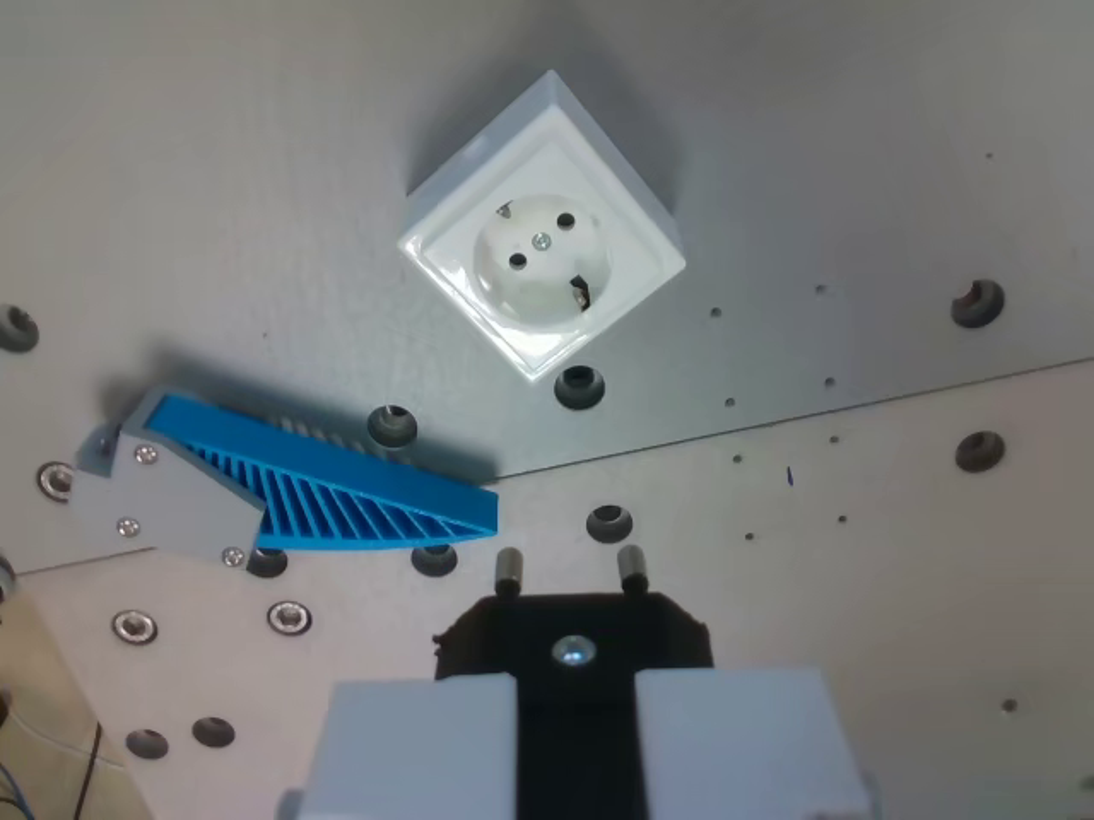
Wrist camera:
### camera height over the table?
330 mm

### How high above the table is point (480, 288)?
52 mm

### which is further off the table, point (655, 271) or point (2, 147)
point (655, 271)

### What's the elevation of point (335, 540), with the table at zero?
35 mm

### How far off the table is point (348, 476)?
26 mm

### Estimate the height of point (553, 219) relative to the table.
35 mm

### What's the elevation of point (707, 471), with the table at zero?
0 mm

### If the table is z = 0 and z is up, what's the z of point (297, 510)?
30 mm

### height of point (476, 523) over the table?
31 mm

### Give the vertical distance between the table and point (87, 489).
40 mm

